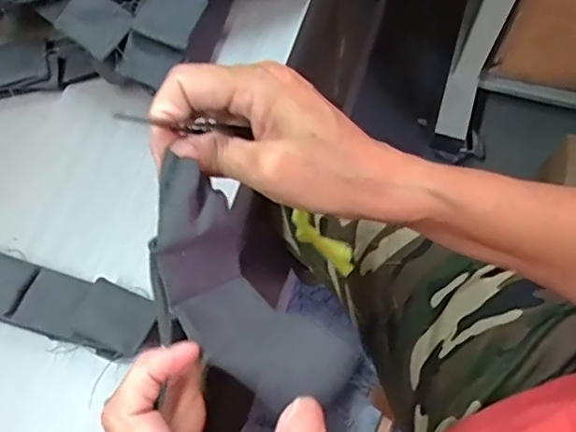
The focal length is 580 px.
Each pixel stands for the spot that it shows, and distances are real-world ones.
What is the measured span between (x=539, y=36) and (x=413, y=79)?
9.84 inches

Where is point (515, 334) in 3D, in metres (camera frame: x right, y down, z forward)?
(0.172, 0.090, 0.438)

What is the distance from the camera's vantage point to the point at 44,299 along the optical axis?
16.72 inches

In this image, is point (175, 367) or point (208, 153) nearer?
point (175, 367)

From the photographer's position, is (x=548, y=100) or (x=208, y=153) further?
(x=548, y=100)

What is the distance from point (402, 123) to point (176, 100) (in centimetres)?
104.4

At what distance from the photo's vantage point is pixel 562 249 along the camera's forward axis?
297mm

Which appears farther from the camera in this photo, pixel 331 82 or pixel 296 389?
pixel 331 82

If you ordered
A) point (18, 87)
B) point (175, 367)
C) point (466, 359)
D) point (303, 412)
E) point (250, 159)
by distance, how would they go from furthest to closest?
point (18, 87) > point (466, 359) > point (250, 159) > point (175, 367) > point (303, 412)

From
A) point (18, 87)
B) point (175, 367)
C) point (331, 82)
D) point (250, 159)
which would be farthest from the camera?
point (331, 82)

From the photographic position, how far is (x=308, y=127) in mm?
257

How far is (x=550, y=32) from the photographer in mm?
1049

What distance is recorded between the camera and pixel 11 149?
1.591 ft

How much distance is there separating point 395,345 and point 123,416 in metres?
0.312

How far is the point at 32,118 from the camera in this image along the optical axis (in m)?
0.492

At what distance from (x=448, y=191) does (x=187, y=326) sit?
13.7 cm

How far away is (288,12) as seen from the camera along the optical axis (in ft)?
1.702

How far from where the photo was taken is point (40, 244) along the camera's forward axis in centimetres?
46.2

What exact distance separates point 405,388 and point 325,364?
0.275 metres

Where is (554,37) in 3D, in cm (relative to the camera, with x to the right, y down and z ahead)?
(48.8, -32.6, 105.7)

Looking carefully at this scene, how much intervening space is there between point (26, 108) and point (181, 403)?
0.352 m

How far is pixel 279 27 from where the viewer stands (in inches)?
20.36

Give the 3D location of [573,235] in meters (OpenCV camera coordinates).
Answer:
(0.146, 0.010, 0.295)
